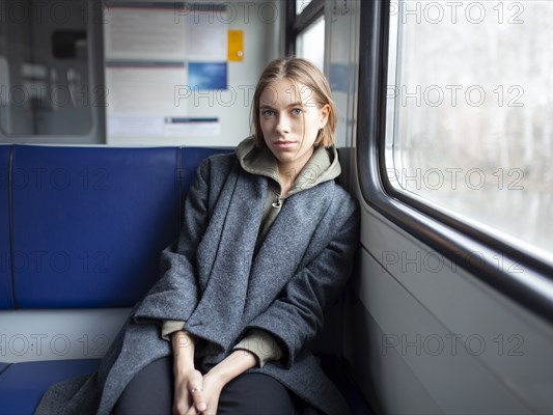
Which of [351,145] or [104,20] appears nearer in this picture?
[351,145]

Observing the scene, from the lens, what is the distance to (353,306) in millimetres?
1749

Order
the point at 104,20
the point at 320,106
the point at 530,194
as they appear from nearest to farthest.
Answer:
the point at 530,194, the point at 320,106, the point at 104,20

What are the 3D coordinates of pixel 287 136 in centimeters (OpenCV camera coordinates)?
(3, -20, 153)

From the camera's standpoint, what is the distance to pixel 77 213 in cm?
178

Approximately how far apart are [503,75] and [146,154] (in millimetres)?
1134

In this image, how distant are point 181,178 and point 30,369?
2.43 feet

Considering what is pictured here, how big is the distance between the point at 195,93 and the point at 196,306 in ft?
7.24

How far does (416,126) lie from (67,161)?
3.62ft

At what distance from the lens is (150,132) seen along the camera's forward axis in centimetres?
343

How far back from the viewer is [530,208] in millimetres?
966

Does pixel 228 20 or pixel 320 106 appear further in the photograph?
pixel 228 20

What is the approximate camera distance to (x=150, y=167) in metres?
1.78

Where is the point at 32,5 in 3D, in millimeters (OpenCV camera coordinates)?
(-1511, -1251, 3387)

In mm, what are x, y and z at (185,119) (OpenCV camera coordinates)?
(-572, -549, 3423)

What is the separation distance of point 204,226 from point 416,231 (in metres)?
0.68

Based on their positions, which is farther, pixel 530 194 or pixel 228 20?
pixel 228 20

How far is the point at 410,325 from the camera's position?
3.90 feet

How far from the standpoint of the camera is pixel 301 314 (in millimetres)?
1423

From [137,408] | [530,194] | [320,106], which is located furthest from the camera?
[320,106]

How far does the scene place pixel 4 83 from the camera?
135 inches

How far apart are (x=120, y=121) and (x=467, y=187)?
265 centimetres

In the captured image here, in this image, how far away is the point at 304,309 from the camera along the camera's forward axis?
56.6 inches
